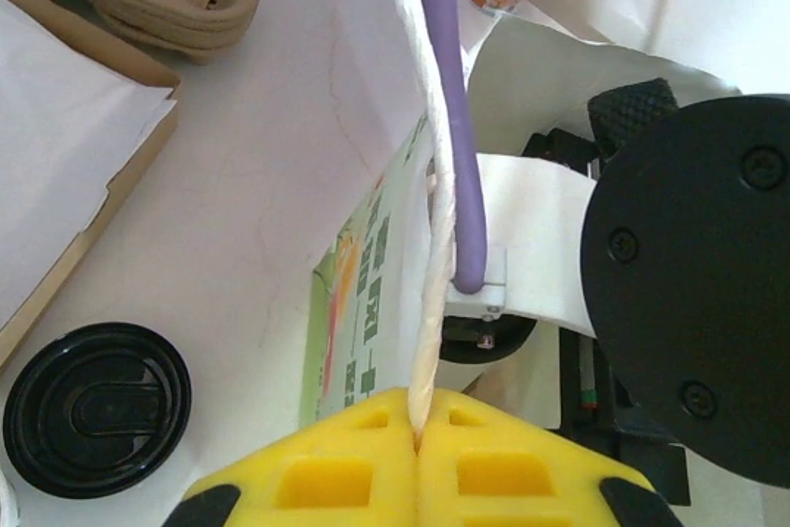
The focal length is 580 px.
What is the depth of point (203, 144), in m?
0.42
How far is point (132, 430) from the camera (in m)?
0.32
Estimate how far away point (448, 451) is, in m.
0.07
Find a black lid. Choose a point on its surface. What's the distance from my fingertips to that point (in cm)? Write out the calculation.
Where the fingertips would meet: at (420, 421), depth ≈ 9.4 cm
Black lid: at (97, 408), depth ≈ 31.6 cm
Ahead = object depth − fingertip depth = 31.6 − 9.4 = 22.2 cm
Right of the fingertips ≈ -17.5 cm
Down from the fingertips ≈ 7.7 cm
Straight-line distance = √(ahead² + right² + down²) = √(22.2² + (-17.5)² + 7.7²) = 29.3 cm
